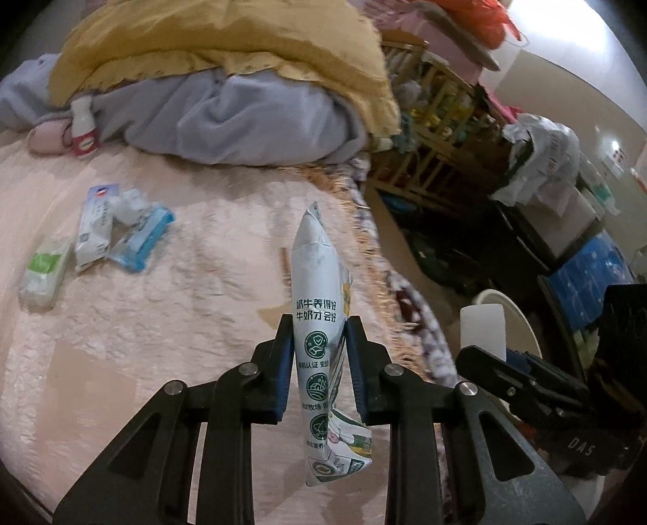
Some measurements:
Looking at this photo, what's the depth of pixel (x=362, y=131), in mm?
329 millimeters

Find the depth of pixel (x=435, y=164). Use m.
0.989 meters

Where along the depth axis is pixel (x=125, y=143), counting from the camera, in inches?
10.9 inches

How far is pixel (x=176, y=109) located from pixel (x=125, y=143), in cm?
12.9 centimeters

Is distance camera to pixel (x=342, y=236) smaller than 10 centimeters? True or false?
false

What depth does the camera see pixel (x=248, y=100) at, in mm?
235 millimeters

